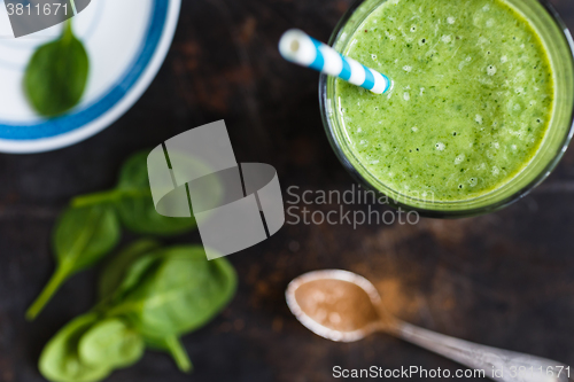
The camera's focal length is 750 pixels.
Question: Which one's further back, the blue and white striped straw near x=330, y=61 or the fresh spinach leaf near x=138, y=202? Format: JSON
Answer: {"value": "fresh spinach leaf"}

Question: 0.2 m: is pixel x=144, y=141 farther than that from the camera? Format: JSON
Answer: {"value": true}

